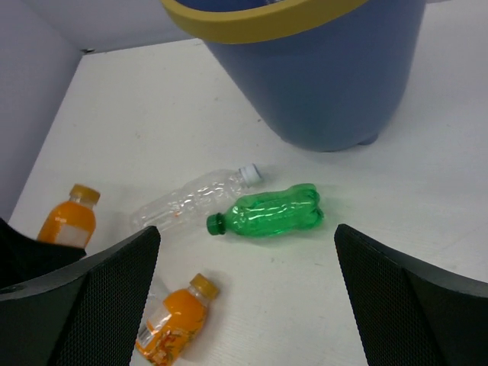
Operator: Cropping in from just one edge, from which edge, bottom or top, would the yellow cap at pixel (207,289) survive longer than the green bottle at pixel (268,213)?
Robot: top
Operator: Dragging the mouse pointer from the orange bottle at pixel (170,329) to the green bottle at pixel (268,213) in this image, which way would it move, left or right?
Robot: right
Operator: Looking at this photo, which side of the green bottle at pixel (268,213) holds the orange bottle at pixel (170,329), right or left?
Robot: left
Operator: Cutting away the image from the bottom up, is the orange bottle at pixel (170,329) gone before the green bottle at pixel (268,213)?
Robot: yes
